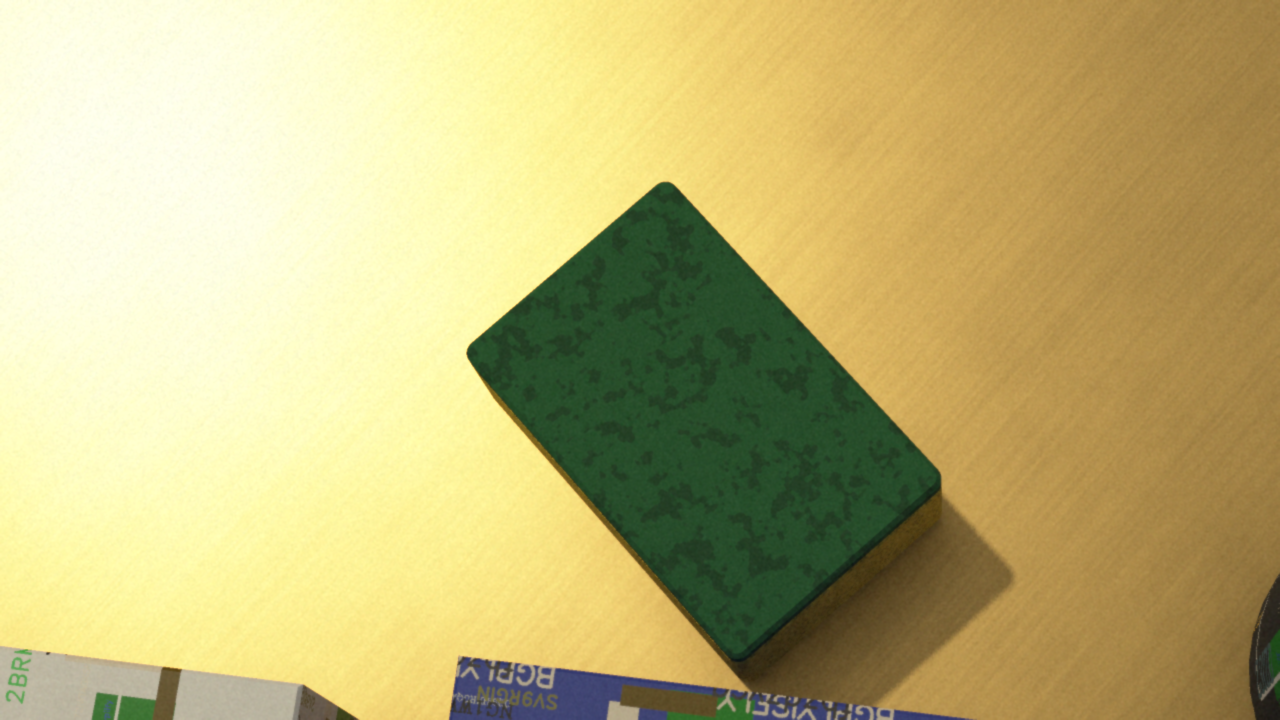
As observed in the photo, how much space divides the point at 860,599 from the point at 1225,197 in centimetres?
12.0

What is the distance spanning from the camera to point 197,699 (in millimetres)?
553

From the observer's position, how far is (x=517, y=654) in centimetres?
61.3

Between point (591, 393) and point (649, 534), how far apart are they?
0.032 metres

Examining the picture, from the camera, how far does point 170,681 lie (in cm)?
55.5

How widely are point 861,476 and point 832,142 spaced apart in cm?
9.3

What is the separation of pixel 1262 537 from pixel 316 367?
21.1 cm

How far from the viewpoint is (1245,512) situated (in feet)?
1.983

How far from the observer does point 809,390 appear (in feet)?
1.914

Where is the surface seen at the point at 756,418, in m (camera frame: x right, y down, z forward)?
(0.024, 0.012, 0.583)

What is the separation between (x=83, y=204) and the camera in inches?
25.60

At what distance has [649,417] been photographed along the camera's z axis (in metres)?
0.586

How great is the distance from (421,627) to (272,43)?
0.142 m

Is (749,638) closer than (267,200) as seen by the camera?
Yes

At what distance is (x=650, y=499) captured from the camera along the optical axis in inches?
22.89

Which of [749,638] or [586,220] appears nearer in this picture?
[749,638]

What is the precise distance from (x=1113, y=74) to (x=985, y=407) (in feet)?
0.269

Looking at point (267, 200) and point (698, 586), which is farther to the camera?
point (267, 200)

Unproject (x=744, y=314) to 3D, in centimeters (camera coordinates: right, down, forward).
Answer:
(2.2, -0.9, 58.9)

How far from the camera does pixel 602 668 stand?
2.003 ft

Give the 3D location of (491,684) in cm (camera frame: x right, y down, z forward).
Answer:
(-2.8, 6.1, 53.3)
